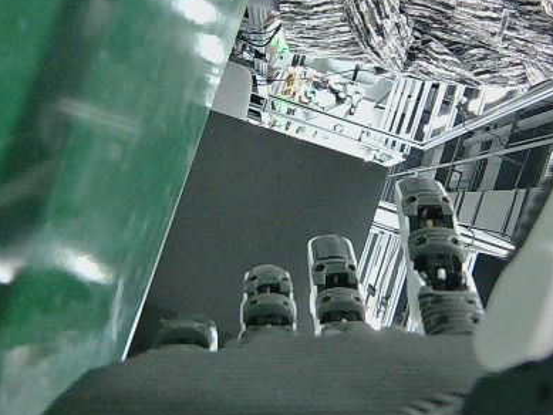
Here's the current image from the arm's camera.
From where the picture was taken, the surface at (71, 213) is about 14.7 cm away.
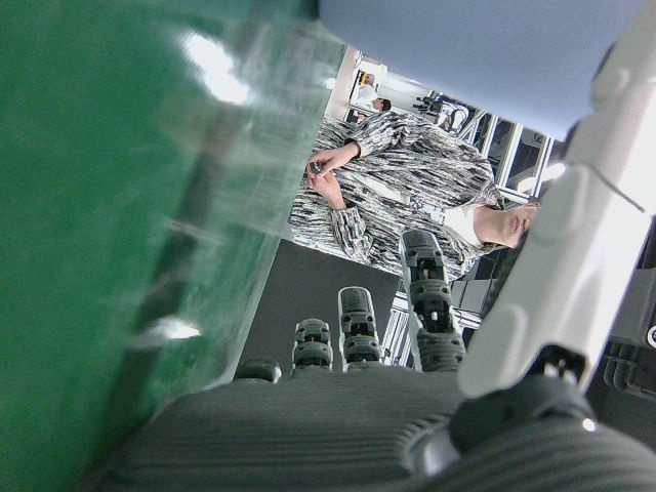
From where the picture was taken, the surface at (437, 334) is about 19.4 cm away.
